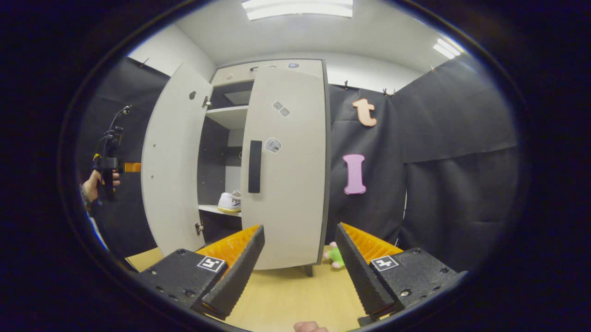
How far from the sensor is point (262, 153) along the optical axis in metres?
0.421

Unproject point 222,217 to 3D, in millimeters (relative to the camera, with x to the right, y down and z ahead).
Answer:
(-397, 289, 680)

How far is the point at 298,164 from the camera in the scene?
1.478 feet

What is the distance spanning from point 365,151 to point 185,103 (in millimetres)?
1152

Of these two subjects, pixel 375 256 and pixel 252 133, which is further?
pixel 252 133

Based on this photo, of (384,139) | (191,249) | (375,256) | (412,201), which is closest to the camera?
(375,256)

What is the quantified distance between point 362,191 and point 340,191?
16.9cm

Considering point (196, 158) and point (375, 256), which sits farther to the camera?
point (196, 158)

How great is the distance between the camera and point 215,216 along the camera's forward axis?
611 millimetres

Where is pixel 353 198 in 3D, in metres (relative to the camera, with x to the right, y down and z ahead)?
(0.422, 0.244, 1.011)

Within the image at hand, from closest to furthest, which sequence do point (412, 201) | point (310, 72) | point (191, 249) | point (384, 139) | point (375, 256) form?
point (375, 256)
point (191, 249)
point (310, 72)
point (412, 201)
point (384, 139)

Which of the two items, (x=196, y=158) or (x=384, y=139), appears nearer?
(x=196, y=158)

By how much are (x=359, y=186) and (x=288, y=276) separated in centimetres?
82.5

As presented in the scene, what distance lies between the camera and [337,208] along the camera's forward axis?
3.348 ft

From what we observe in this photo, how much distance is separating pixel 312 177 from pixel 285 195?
105mm

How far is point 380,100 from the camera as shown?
1070 mm

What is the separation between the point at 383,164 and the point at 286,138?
0.896 m

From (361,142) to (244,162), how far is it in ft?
3.106

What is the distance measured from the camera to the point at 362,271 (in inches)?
2.57

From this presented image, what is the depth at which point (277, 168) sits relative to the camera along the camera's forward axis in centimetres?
43.4

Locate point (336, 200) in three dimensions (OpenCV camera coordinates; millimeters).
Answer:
(289, 253, 1029)

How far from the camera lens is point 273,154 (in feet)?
1.410

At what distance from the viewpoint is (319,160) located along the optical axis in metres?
0.468
